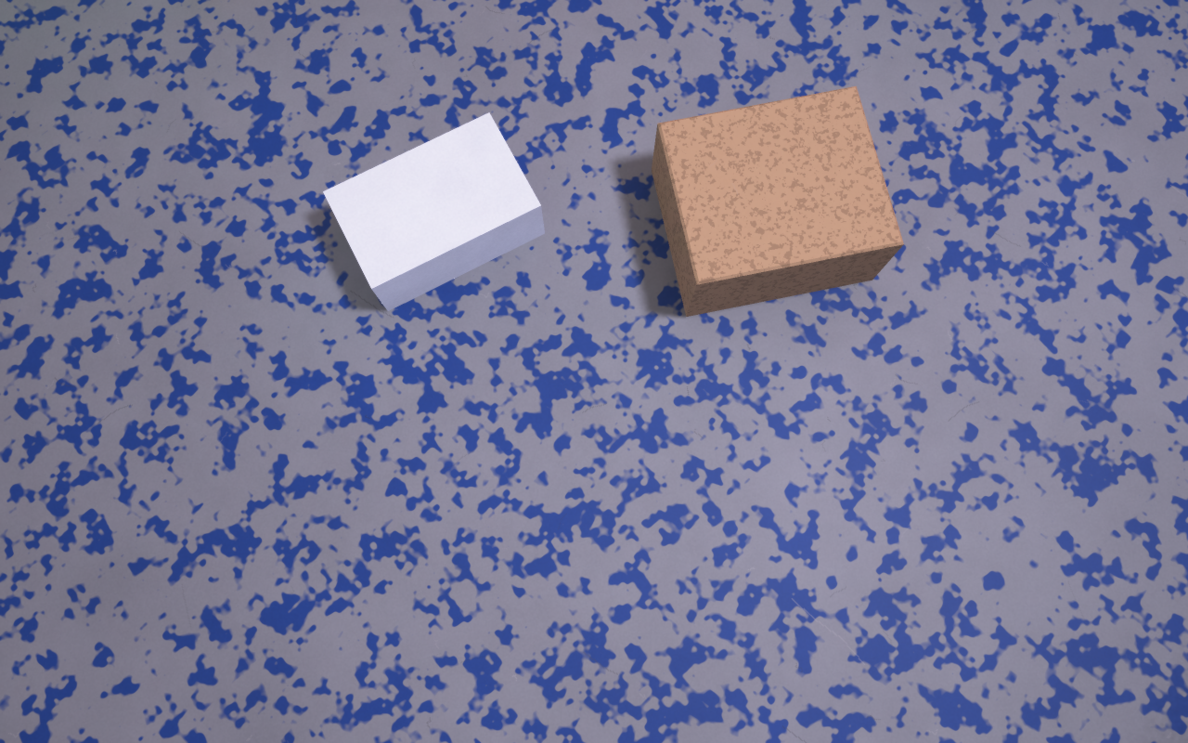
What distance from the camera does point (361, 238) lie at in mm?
298

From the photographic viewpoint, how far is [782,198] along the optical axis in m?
0.29

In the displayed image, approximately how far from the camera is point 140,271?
1.052 ft

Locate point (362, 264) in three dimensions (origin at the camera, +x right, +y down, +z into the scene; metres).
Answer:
(-0.074, -0.034, 0.296)

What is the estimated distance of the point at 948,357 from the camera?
31.3 cm

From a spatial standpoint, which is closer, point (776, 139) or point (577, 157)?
point (776, 139)

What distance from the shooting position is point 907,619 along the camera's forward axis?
0.29 m

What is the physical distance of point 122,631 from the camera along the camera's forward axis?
0.29 meters

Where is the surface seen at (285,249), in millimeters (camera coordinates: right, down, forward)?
(-108, -43, 322)

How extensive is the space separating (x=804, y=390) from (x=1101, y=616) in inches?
4.58

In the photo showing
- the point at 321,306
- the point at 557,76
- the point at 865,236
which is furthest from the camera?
the point at 557,76

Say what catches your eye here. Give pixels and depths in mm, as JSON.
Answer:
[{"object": "box", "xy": [773, 201], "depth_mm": 289}]

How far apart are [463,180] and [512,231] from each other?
0.02 m

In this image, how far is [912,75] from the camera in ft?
1.11

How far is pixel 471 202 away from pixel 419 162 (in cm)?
2.2

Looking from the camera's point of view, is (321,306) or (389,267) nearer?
(389,267)

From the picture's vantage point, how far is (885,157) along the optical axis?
33.0 cm

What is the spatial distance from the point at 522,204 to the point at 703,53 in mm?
98
